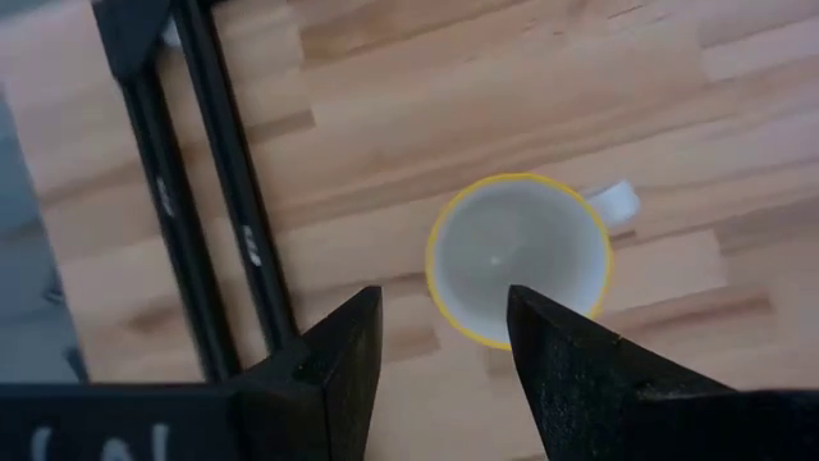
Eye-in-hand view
Query: Is the statement 'the handle at (612,199) is to the left of the gripper, as the camera sees it' true or false?
Result: False.
Query: If this photo were flipped horizontally, would the handle at (612,199) appear on the right or left side of the gripper?
Result: Left.
